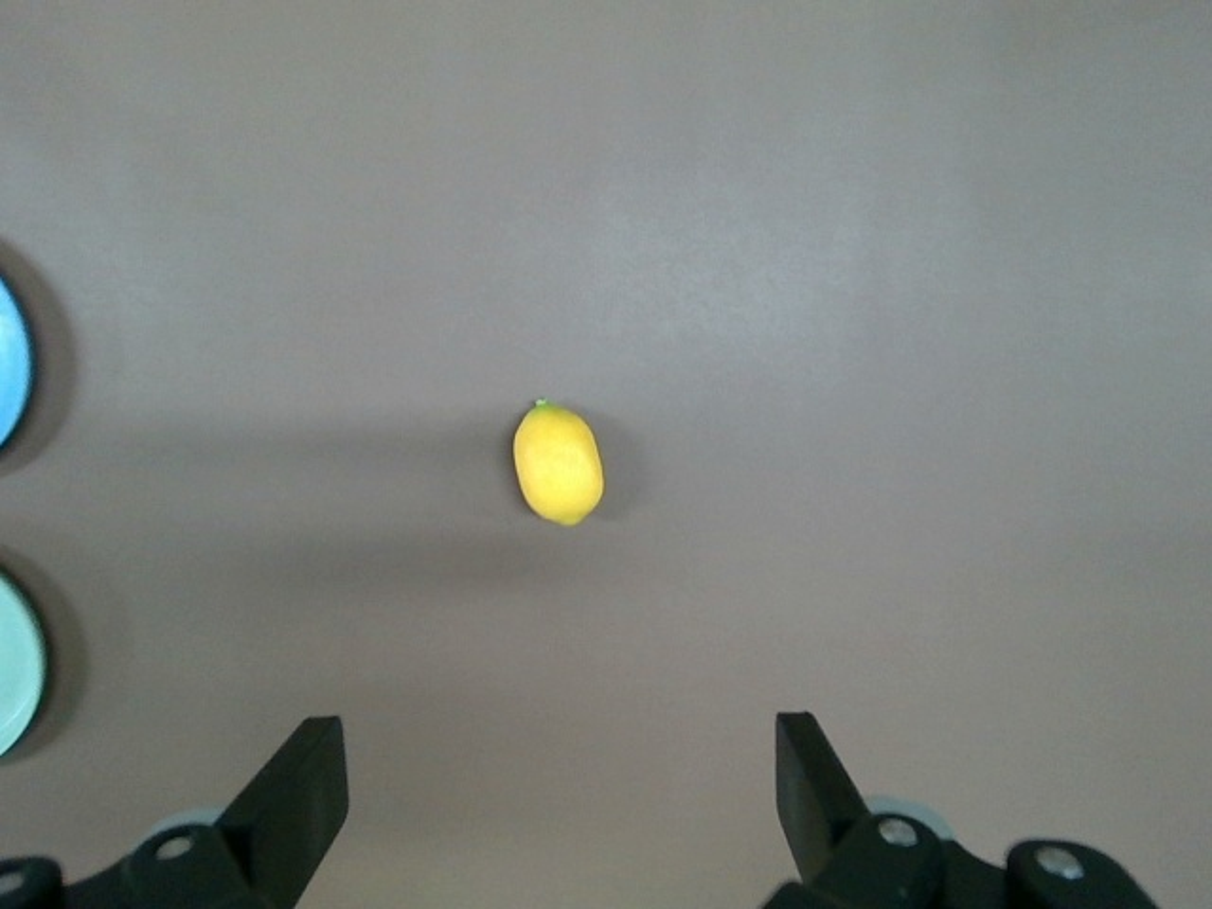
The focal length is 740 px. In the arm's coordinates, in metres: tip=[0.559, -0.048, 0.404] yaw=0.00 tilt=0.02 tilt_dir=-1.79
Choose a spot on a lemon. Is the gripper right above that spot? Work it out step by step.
Lemon: pixel (557, 459)
Where the gripper would land: (592, 474)
Gap right in the image ≈ -0.024 m
Gap up in the image ≈ 0.012 m
Image right, in the arm's axes = (cos(yaw), sin(yaw)) = (cos(0.00), sin(0.00)) = (1.000, 0.000)
Image up, in the arm's axes = (-sin(yaw), cos(yaw)) = (0.000, 1.000)
Move = gap right * image right + gap up * image up = -0.024 * (1.000, 0.000) + 0.012 * (0.000, 1.000) = (-0.024, 0.012) m
New position = tip + move = (0.559, -0.048) + (-0.024, 0.012) = (0.535, -0.036) m
Distance to move = sqrt((-0.024)^2 + 0.012^2) = 0.027 m
Lined up (within 0.02 m)? 0.027 >= 0.02, so no
